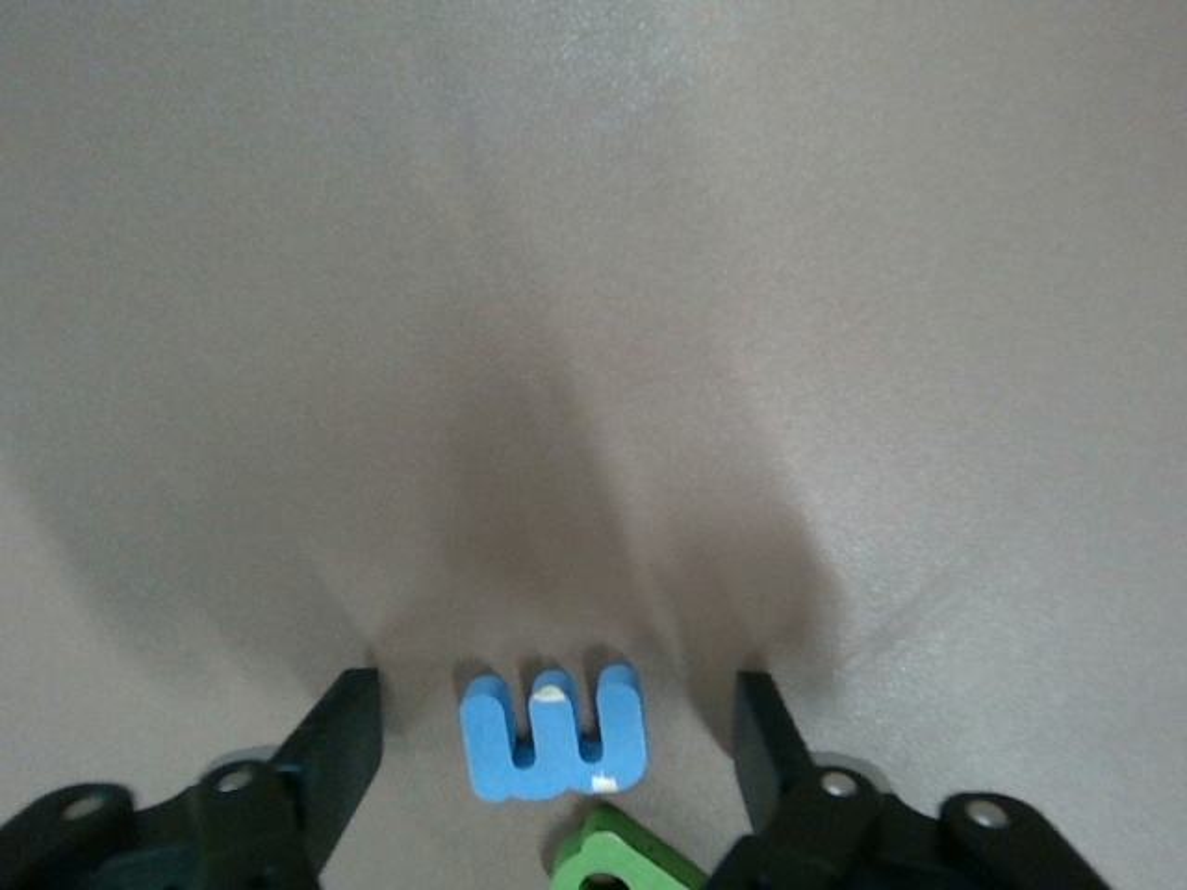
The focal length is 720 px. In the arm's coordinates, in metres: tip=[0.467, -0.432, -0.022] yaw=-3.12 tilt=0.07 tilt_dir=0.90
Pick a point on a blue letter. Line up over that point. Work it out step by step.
Blue letter: at (551, 737)
Going straight down, the gripper lands at: (554, 724)
Offset right in the image ≈ 0.002 m
Offset up in the image ≈ 0.009 m
Image right, in the arm's axes = (cos(yaw), sin(yaw)) = (cos(-3.12), sin(-3.12)) = (-1.000, -0.022)
Image up, in the arm's axes = (-sin(yaw), cos(yaw)) = (0.022, -1.000)
Move = offset right × image right + offset up × image up = 0.002 × (-1.000, -0.022) + 0.009 × (0.022, -1.000) = (-0.002, -0.009) m
Goal = tip + move = (0.467, -0.432) + (-0.002, -0.009) = (0.465, -0.441) m
Distance to move = √((-0.002)² + (-0.009)²) = 0.009 m
Lined up to begin with (within 0.02 m)? 0.009 < 0.02, so yes
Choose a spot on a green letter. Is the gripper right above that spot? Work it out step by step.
Green letter: at (622, 863)
Going straight down, the gripper lands at: (554, 724)
Offset right in the image ≈ 0.016 m
Offset up in the image ≈ -0.018 m
Image right, in the arm's axes = (cos(yaw), sin(yaw)) = (cos(-3.12), sin(-3.12)) = (-1.000, -0.022)
Image up, in the arm's axes = (-sin(yaw), cos(yaw)) = (0.022, -1.000)
Move = offset right × image right + offset up × image up = 0.016 × (-1.000, -0.022) + (-0.018) × (0.022, -1.000) = (-0.016, 0.018) m
Goal = tip + move = (0.467, -0.432) + (-0.016, 0.018) = (0.451, -0.414) m
Distance to move = √((-0.016)² + 0.018²) = 0.024 m
Lined up (within 0.02 m)? 0.024 ≥ 0.02, so no
